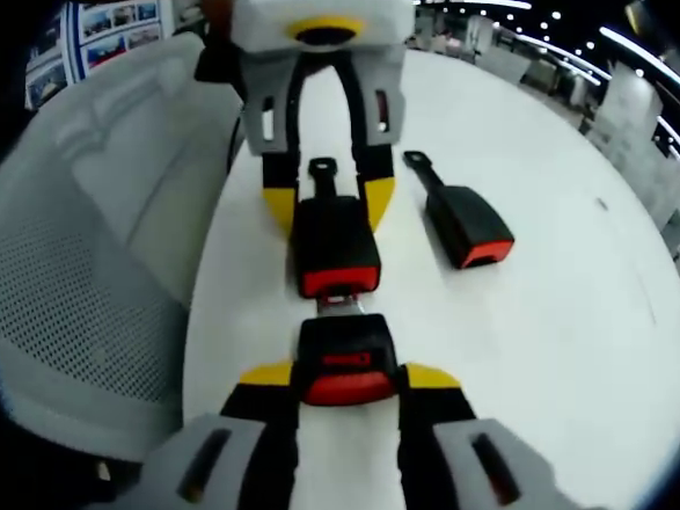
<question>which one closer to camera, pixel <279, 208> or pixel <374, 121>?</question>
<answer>pixel <374, 121></answer>
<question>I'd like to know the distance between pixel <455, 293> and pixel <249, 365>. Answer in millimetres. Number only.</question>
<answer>142</answer>
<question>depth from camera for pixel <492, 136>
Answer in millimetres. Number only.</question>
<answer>324</answer>
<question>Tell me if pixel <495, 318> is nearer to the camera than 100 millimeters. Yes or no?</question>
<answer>no</answer>
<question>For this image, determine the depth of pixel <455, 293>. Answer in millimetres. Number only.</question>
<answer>156</answer>
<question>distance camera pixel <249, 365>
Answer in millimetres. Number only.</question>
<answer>128</answer>
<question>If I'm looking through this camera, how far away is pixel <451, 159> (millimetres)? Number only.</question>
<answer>260</answer>
